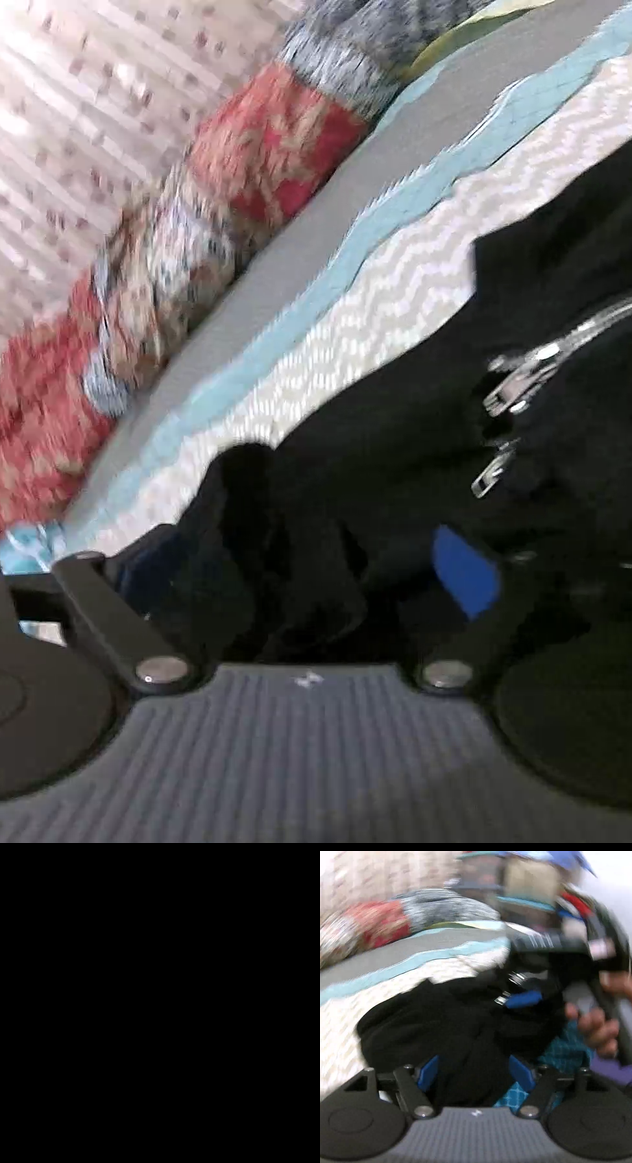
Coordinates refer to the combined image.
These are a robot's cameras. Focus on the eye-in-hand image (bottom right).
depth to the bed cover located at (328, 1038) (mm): 245
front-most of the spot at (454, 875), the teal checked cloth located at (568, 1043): teal checked cloth located at (568, 1043)
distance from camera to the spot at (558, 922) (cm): 74.0
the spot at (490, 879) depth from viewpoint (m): 0.976
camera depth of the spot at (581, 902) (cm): 59.6
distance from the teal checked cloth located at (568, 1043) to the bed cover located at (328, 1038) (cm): 41.6
